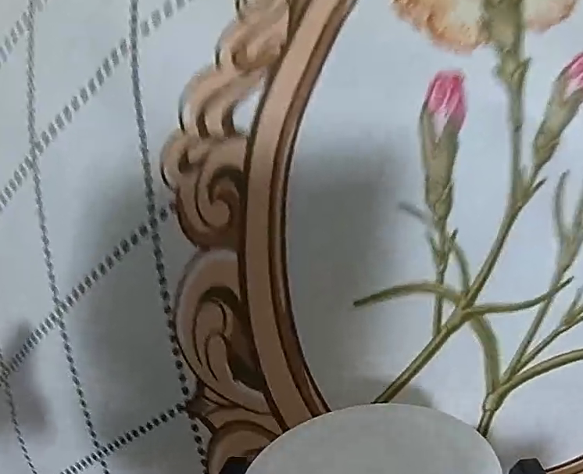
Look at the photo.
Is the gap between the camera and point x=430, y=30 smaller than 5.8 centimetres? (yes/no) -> No.
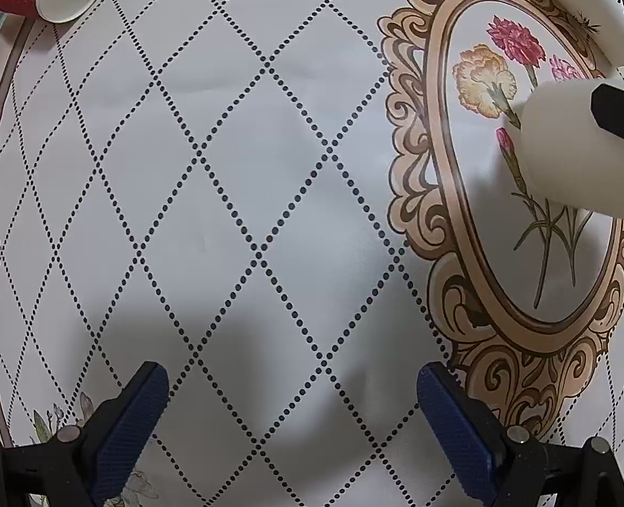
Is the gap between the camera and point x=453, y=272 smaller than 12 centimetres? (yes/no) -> No.
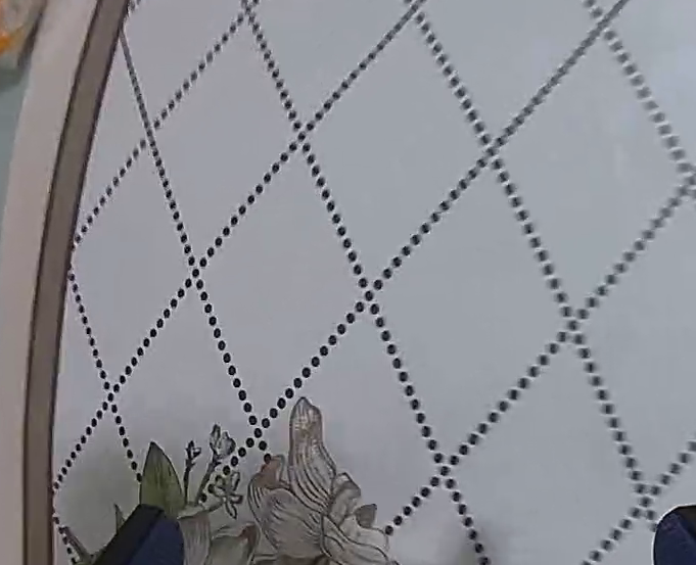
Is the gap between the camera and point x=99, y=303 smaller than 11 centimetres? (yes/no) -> No.
